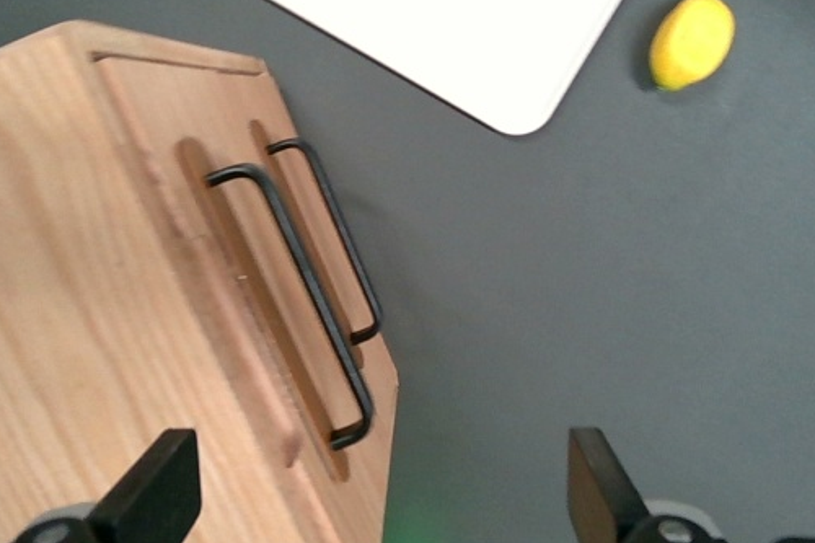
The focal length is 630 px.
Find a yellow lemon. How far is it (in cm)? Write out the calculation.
Pixel: (696, 31)
Edge pixels: (654, 79), (726, 7)
Size in the image = √((726 − 654)² + (79 − 7)²) = 102 px
Actual size ≈ 8.1 cm
Distance from the camera = focal length × actual size / size in the image = 630 × 8.1 / 102 = 50.0 cm
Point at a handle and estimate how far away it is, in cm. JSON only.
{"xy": [352, 434], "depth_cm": 35.2}
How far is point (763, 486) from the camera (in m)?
0.655
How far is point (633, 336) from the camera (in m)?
0.625
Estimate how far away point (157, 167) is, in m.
0.284
